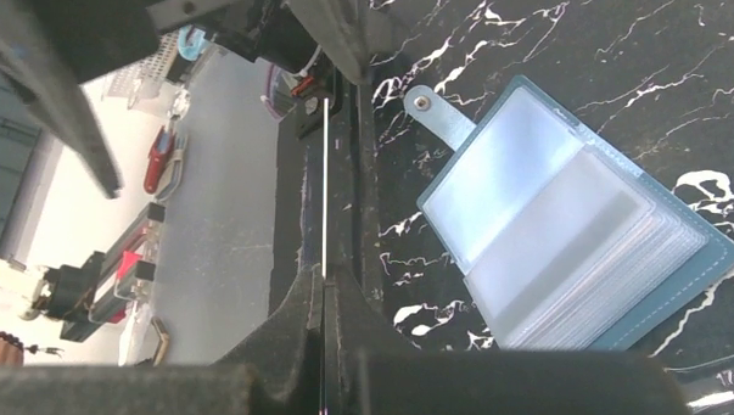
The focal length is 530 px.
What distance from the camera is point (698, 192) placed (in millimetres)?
233

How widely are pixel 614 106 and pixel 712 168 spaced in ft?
0.20

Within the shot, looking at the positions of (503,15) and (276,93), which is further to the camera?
(276,93)

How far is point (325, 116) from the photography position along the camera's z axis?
20.51 inches

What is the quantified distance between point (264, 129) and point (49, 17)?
0.45 meters

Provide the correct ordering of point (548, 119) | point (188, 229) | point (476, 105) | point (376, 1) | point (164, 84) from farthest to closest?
point (164, 84)
point (188, 229)
point (376, 1)
point (476, 105)
point (548, 119)

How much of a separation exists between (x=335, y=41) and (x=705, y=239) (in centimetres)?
16.4

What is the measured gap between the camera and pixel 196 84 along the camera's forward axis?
3.247ft

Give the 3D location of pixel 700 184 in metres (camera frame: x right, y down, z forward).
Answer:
(0.142, -0.010, 0.233)

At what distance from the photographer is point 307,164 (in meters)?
0.52

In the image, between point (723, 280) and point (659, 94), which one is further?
point (659, 94)

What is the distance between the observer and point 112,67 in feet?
0.69

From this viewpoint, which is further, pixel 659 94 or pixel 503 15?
pixel 503 15

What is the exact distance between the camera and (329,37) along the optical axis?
189 millimetres

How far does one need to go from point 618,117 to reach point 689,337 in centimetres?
11.2

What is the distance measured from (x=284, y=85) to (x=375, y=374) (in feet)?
2.06

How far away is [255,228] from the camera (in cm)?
57.2

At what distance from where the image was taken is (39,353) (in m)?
1.14

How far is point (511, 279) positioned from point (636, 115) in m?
0.10

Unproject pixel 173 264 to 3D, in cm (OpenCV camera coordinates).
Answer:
(-28.7, 8.4, 76.3)

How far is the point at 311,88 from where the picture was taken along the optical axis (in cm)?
55.4

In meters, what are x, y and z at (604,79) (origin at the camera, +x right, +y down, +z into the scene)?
(0.125, -0.068, 0.287)

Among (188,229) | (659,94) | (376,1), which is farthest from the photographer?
(188,229)
